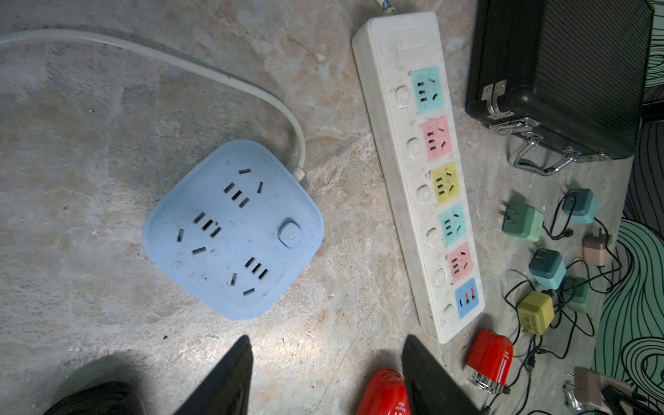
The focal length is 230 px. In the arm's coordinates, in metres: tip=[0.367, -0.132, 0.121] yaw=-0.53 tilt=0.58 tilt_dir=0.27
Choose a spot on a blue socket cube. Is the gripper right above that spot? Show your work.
Blue socket cube: at (233, 230)
Where the gripper would land: (281, 279)
Error right in the picture: about -0.032 m
Error up in the picture: about 0.036 m
Picture right, in the arm's axes = (cos(yaw), sin(yaw)) = (cos(-0.53), sin(-0.53)) = (0.863, -0.506)
Picture up, in the arm's axes = (-sin(yaw), cos(yaw)) = (0.506, 0.863)
Move = error right * picture right + error up * picture up = -0.032 * (0.863, -0.506) + 0.036 * (0.506, 0.863) = (-0.009, 0.047) m
New position = tip + move = (0.367, -0.132) + (-0.009, 0.047) = (0.358, -0.085) m
Length of the move = sqrt((-0.009)^2 + 0.047^2) = 0.048 m
Lined up (within 0.02 m)? 0.048 >= 0.02, so no
